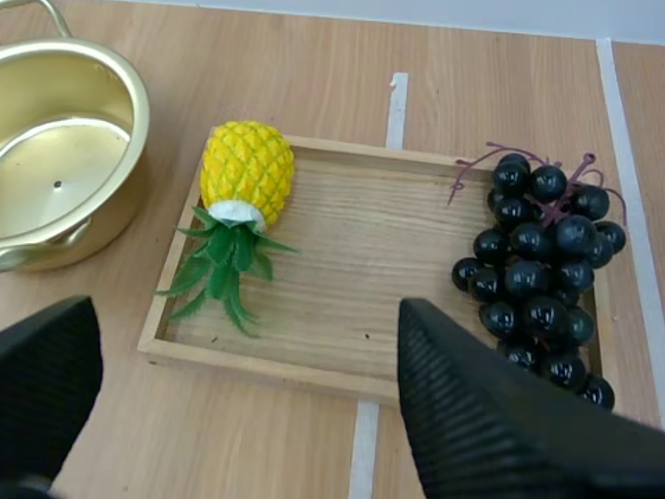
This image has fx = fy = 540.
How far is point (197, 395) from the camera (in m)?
0.31
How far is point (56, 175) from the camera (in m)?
0.39
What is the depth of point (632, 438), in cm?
6.1
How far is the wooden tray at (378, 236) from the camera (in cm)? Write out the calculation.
Actual size ≈ 15.8 cm
Edge pixels: (309, 386), (351, 145)
Size in pixels = √((351 - 309)² + (386 - 145)²) = 245 px
Distance from the camera = focal length × actual size / size in pixels = 540 × 15.8 / 245 = 34.8 cm
